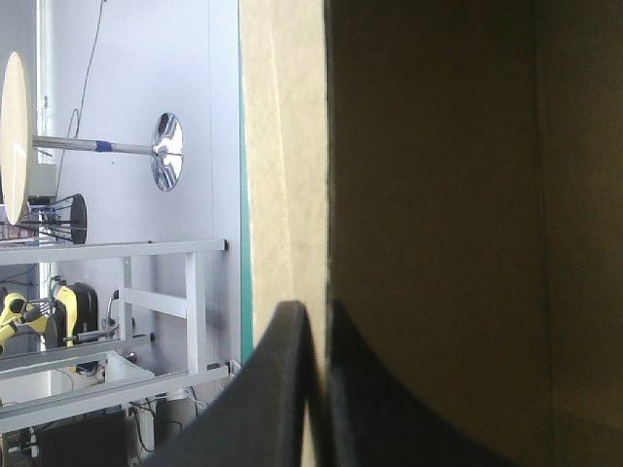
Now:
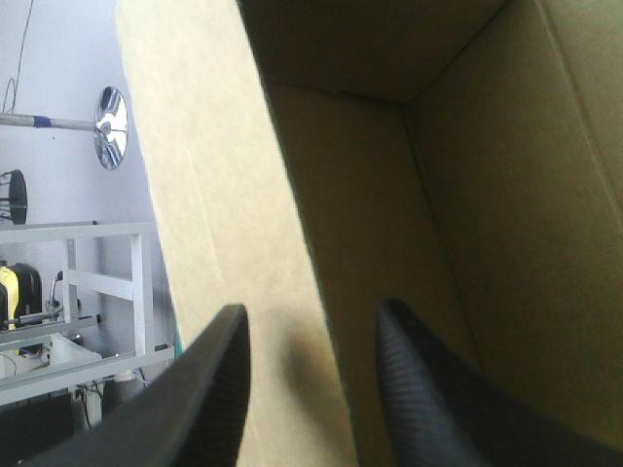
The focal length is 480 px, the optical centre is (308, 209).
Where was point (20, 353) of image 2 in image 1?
[77, 370]
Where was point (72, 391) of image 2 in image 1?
[126, 408]
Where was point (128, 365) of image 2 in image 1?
[181, 383]
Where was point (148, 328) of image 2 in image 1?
[201, 346]
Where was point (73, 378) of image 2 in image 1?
[127, 395]
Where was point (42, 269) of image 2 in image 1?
[99, 288]
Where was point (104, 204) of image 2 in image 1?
[159, 224]
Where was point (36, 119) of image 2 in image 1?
[98, 143]
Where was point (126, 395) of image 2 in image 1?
[177, 414]
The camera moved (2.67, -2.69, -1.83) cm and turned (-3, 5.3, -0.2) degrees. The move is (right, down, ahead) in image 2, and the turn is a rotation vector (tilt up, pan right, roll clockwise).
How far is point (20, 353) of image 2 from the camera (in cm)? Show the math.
Match in image 1: (77, 370)
Lens distortion: small
Without the rotation = (77, 370) rotated by (3, -5.3, 0.2) degrees = (23, 349)
Disparity in y = 349 - 353 = -4 px, too small to triangulate
Depth ≈ 279.5 cm
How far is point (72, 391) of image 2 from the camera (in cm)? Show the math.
Match in image 1: (126, 408)
Lens distortion: small
Without the rotation = (126, 408) rotated by (3, -5.3, 0.2) degrees = (77, 386)
Disparity in x = 77 - 72 = 5 px, too small to triangulate
Depth ≈ 225.9 cm
